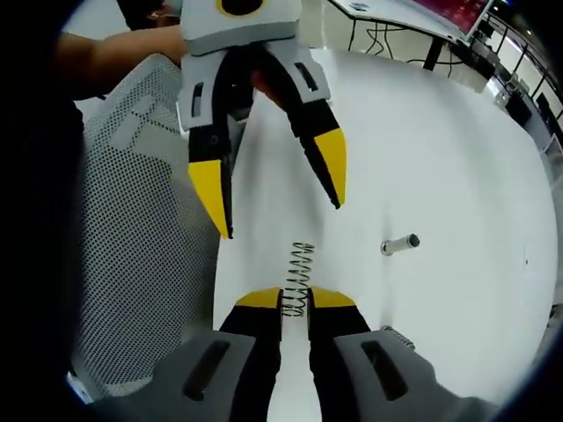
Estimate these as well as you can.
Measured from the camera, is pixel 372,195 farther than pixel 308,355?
Yes.
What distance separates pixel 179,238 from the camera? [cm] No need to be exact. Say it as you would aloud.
Eighteen centimetres.
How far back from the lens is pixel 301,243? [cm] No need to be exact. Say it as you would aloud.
Nineteen centimetres.
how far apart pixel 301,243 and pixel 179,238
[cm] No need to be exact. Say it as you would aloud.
Thirteen centimetres.
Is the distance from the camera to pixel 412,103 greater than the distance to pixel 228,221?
Yes.
